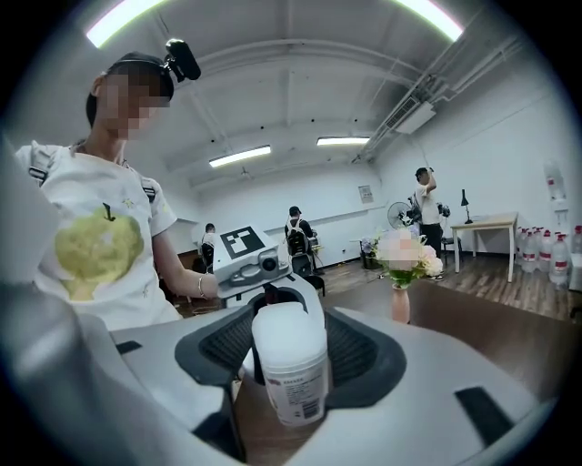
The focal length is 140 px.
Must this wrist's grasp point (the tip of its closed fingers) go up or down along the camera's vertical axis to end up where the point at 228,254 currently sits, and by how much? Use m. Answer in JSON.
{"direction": "up", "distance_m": 0.031}

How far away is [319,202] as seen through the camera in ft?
11.880

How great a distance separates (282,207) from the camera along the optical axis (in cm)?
362.5

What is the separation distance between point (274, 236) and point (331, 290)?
203.1 cm

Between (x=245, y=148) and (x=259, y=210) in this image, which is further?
(x=259, y=210)

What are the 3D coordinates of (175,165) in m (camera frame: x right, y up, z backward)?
(-2.722, 1.707, -2.446)

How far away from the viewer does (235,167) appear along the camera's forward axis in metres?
3.210

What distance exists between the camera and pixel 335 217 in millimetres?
3628

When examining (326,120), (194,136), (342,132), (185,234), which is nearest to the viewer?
(194,136)

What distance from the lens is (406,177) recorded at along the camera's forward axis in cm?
263.8

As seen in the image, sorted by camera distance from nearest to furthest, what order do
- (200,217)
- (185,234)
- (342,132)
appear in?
(342,132)
(185,234)
(200,217)

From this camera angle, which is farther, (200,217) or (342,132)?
(200,217)

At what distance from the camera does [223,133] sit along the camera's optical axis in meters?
2.090

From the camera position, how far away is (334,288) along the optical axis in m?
2.313

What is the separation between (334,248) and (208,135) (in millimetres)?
3922

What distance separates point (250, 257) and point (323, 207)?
12.049 feet

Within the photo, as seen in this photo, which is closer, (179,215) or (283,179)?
(179,215)

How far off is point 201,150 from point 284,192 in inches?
88.26

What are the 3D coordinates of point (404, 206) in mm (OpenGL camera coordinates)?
(2784, 774, -2773)

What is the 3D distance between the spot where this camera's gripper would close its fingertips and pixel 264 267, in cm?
6.6

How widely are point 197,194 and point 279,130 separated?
291.5 cm

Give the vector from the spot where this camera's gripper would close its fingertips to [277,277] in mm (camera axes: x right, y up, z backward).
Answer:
(-10, 2, -66)

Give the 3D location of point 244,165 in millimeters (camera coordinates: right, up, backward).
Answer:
(-1200, 1867, -3204)

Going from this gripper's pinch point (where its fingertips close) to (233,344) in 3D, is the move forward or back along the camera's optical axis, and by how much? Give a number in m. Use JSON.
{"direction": "back", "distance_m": 0.019}

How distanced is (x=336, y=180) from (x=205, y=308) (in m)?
4.372

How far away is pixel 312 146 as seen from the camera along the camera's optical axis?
9.794ft

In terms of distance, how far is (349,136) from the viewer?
2169 mm
